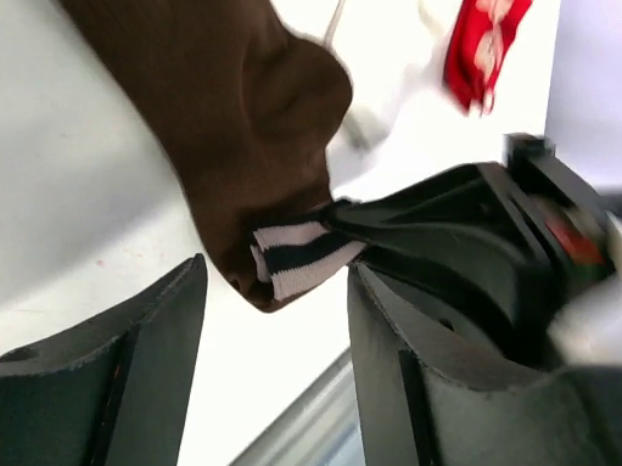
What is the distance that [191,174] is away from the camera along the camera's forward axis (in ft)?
0.653

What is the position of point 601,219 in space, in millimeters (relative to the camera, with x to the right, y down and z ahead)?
(88, -4, 146)

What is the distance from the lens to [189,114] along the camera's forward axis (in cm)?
18.8

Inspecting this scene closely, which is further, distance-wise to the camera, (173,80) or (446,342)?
(173,80)

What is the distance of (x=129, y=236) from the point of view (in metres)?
0.190

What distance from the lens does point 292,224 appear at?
0.221m

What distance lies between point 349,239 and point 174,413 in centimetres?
12.7

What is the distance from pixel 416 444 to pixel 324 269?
147 millimetres

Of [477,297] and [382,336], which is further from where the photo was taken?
[477,297]

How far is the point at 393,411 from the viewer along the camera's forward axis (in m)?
0.084

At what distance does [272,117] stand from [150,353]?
0.479 feet

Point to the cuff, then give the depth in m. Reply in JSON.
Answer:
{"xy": [295, 260], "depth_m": 0.207}

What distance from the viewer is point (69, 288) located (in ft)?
0.577

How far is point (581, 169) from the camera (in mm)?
641

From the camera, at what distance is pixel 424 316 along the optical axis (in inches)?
4.00

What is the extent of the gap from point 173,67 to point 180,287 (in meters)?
0.099

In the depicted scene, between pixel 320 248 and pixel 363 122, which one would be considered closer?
pixel 320 248

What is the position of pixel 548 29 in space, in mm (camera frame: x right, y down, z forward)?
(264, -226, 526)
